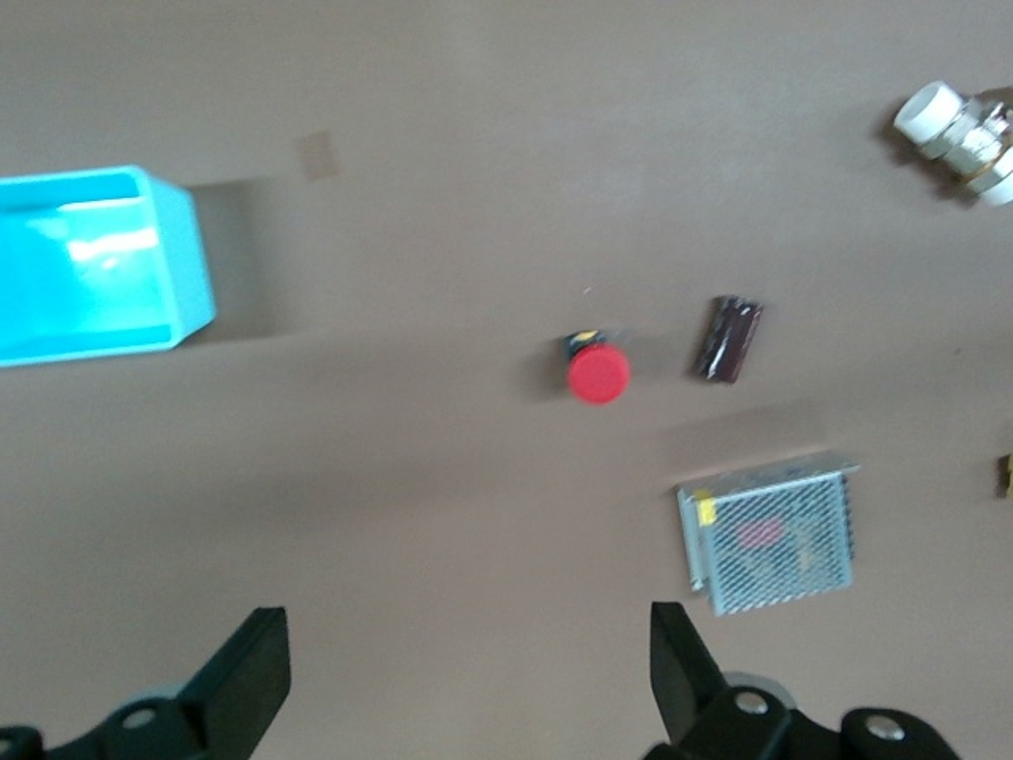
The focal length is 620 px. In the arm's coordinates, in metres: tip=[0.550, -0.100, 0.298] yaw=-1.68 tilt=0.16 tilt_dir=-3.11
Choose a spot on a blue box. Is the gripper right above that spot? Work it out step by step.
Blue box: pixel (95, 260)
Spot straight below the gripper: (488, 370)
Gap right in the image: about -0.278 m
Gap up in the image: about 0.089 m
Image right, in the arm's axes = (cos(yaw), sin(yaw)) = (cos(-1.68), sin(-1.68)) = (-0.109, -0.994)
Image up, in the arm's axes = (-sin(yaw), cos(yaw)) = (0.994, -0.109)
Move = gap right * image right + gap up * image up = -0.278 * (-0.109, -0.994) + 0.089 * (0.994, -0.109) = (0.119, 0.267) m
Target = tip + move = (0.550, -0.100) + (0.119, 0.267) = (0.669, 0.167) m
Distance to move = sqrt(0.119^2 + 0.267^2) = 0.292 m
Lined up (within 0.02 m)? 0.292 >= 0.02, so no
